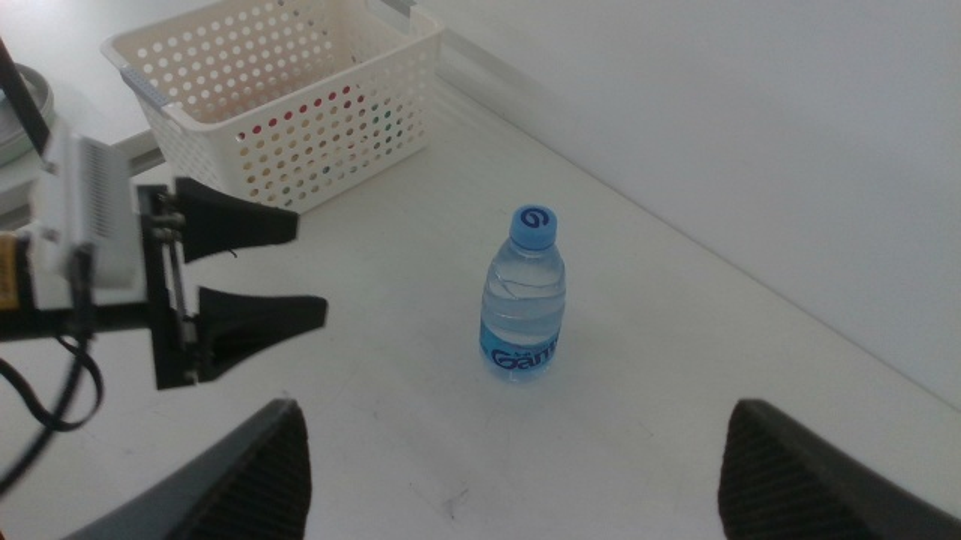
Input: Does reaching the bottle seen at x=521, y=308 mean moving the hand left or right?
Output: right
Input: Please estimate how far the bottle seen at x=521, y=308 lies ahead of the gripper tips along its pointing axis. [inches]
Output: 13.9
